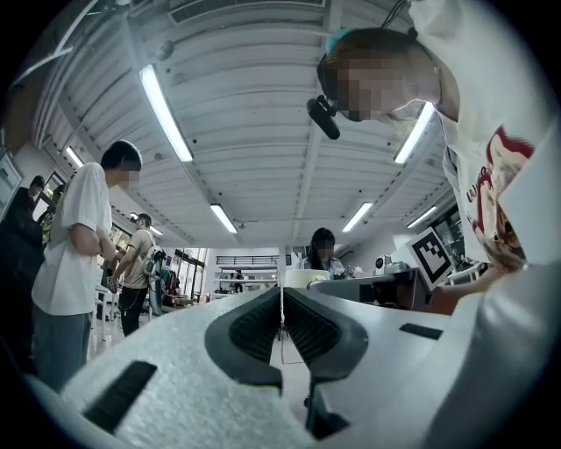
> What's the distance from my viewpoint to pixel (173,188)? Tell me briefly.
224 cm from the camera.
> Please report the distance between the lens and pixel (347,223). Tell me briefly.
306 cm.
> Farther one, pixel (248,127) or pixel (284,223)? Tell me briefly.
The farther one is pixel (284,223).
> What's the as-the-crow-flies distance from pixel (392,196) to pixel (248,127)? Tell me briefly.
Estimated: 325 cm.
> does the camera sit more than 110 cm from pixel (392,196)
(yes/no)
yes
> How much distance separates the camera from pixel (378,128)? Tell me briefly.
Estimated at 142 cm.
